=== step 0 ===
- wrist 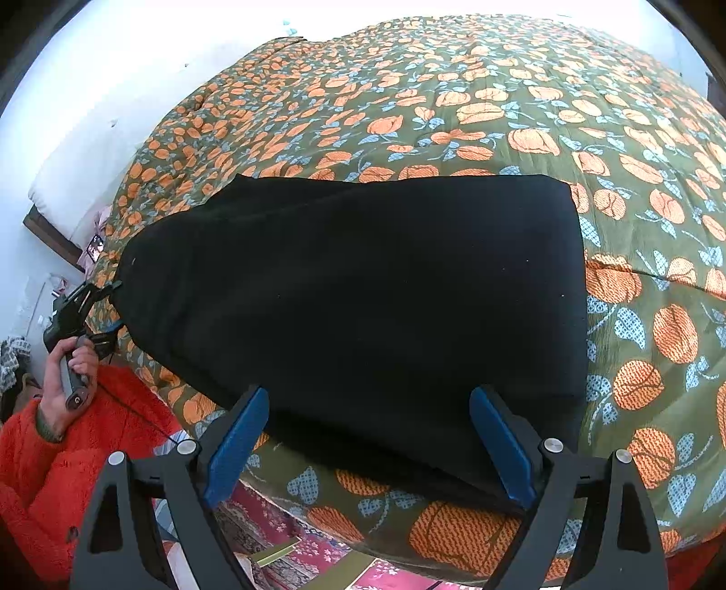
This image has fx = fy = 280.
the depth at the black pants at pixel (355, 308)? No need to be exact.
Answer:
14 centimeters
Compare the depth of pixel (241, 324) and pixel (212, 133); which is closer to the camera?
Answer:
pixel (241, 324)
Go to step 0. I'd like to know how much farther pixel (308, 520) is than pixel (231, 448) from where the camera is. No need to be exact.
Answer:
4 centimeters
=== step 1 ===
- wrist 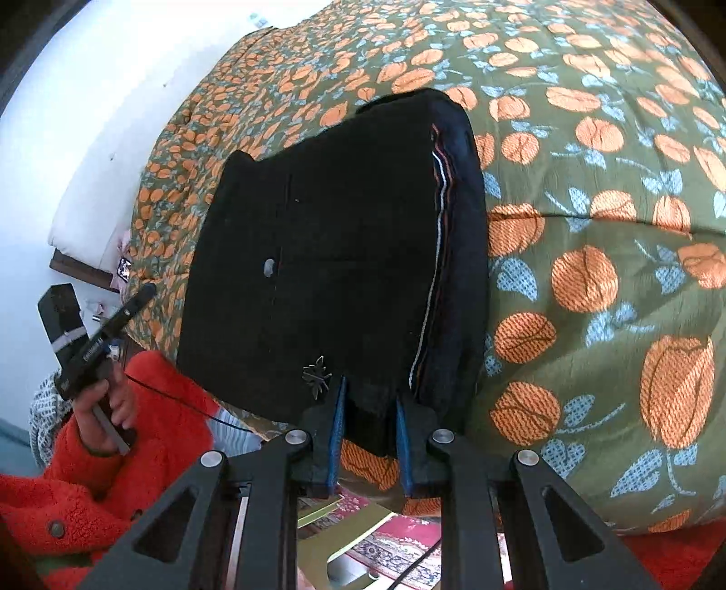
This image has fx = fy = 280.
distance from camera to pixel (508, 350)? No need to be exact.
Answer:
11 centimeters
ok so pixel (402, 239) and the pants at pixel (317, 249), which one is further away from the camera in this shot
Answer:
the pants at pixel (317, 249)
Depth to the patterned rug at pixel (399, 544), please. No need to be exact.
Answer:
53 centimeters
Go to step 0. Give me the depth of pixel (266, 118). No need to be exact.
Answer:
50 centimeters
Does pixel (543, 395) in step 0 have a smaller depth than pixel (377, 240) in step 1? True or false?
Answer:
true
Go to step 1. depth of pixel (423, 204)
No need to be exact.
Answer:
13 centimeters
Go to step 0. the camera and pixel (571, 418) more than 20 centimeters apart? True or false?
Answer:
false
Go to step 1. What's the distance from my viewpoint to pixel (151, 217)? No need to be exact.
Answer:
61 centimeters
